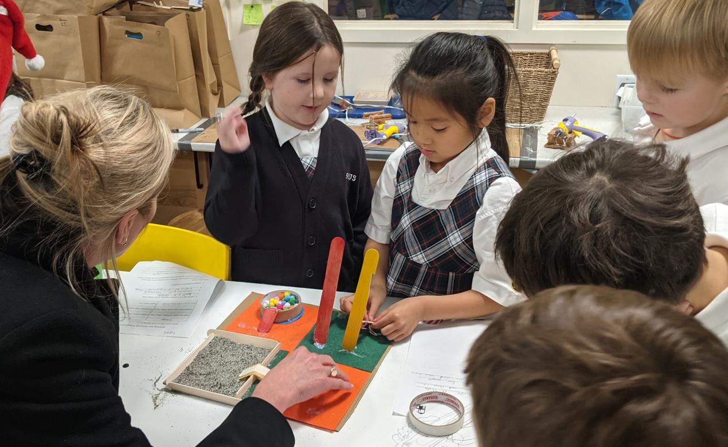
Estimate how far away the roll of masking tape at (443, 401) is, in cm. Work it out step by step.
Edge pixels: (407, 414), (464, 414)
Physical size ≈ 9.3 cm
Size in pixels = 464 - 407 = 57 px
Focal length ≈ 570 px
Depth = focal length × physical size / size in pixels = 570 × 9.3 / 57 = 93.0 cm
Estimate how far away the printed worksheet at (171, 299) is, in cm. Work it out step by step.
Edge pixels: (122, 285), (223, 285)
Physical size ≈ 22.8 cm
Size in pixels = 223 - 122 = 101 px
Depth = focal length × physical size / size in pixels = 570 × 22.8 / 101 = 128.7 cm
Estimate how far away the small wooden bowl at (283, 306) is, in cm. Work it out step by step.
Edge pixels: (260, 307), (302, 307)
Physical size ≈ 8.9 cm
Size in pixels = 302 - 260 = 42 px
Depth = focal length × physical size / size in pixels = 570 × 8.9 / 42 = 120.8 cm
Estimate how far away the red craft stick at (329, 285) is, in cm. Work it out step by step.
Edge pixels: (338, 237), (319, 348)
Physical size ≈ 22.3 cm
Size in pixels = √((338 - 319)² + (348 - 237)²) = 113 px
Depth = focal length × physical size / size in pixels = 570 × 22.3 / 113 = 112.5 cm
